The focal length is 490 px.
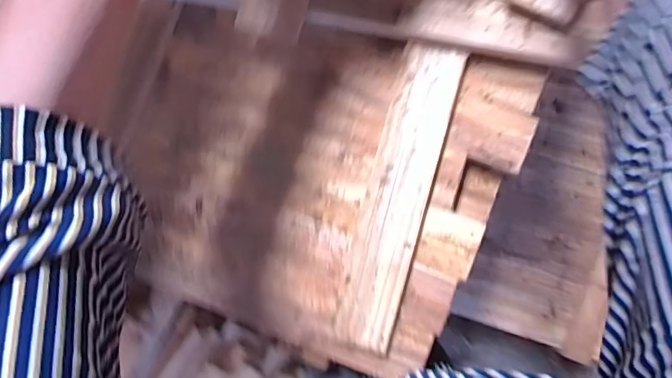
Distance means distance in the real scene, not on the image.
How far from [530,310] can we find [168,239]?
0.866 m

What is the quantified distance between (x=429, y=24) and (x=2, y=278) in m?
0.414

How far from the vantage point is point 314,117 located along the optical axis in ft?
1.725

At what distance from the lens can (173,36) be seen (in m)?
0.542

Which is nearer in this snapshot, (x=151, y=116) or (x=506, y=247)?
(x=151, y=116)

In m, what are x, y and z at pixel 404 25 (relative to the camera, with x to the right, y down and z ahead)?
(0.068, -0.163, 0.488)

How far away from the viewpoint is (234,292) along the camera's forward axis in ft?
1.714

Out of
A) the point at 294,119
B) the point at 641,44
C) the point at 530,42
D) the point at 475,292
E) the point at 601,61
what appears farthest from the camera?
the point at 475,292

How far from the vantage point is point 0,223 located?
8.30 inches

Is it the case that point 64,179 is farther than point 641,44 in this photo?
No

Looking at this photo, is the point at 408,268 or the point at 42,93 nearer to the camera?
the point at 42,93

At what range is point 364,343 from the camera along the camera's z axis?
19.30 inches

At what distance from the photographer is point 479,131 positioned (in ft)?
1.687

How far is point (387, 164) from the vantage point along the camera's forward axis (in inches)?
19.66

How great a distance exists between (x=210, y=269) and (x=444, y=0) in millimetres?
366

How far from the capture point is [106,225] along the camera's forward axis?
252mm

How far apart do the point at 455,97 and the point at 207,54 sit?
272mm

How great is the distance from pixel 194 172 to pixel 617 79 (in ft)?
1.322

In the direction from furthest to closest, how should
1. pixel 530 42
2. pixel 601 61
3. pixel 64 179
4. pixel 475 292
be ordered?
pixel 475 292 → pixel 530 42 → pixel 601 61 → pixel 64 179

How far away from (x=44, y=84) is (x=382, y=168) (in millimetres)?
324

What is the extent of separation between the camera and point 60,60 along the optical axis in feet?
0.791

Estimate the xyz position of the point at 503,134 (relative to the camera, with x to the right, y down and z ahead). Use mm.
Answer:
(174, -57, 512)

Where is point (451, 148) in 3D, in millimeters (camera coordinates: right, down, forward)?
(121, -43, 512)
